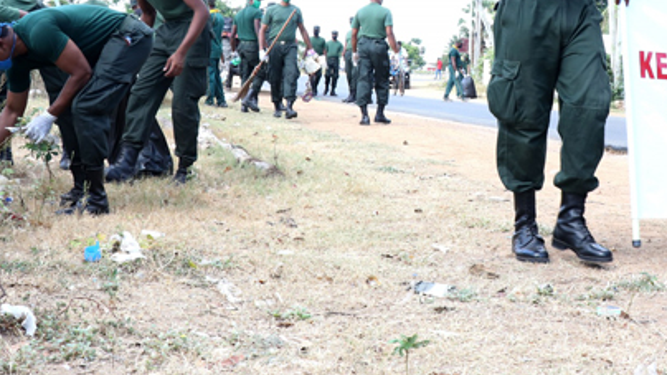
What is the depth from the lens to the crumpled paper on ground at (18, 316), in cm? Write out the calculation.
Edges: (0, 304), (35, 333)
Real size across the line of sight ≈ 15.1 cm
Apparent size = √((35 - 0)² + (333 - 304)²) = 45 px
Focal length ≈ 840 px
Distance = focal length · real size / apparent size = 840 · 15.1 / 45 = 281.9 cm
